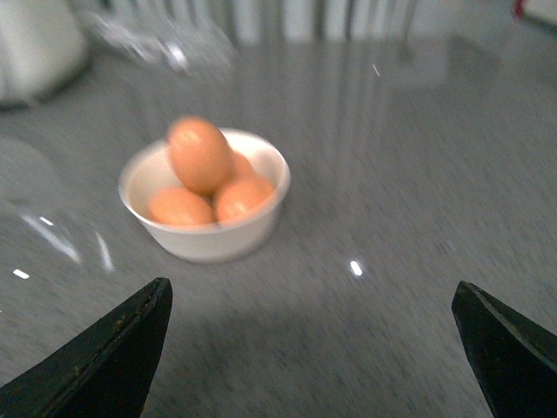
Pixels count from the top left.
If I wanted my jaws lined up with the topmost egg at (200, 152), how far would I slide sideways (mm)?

Left 60 mm

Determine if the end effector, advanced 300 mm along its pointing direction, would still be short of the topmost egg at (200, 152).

Nope

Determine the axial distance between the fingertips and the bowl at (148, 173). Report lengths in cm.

16.9 cm

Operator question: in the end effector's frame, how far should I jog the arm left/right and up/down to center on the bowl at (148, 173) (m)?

Left 0.109 m and down 0.037 m

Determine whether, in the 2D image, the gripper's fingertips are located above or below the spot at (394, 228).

Below

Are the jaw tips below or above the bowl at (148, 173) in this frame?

Below

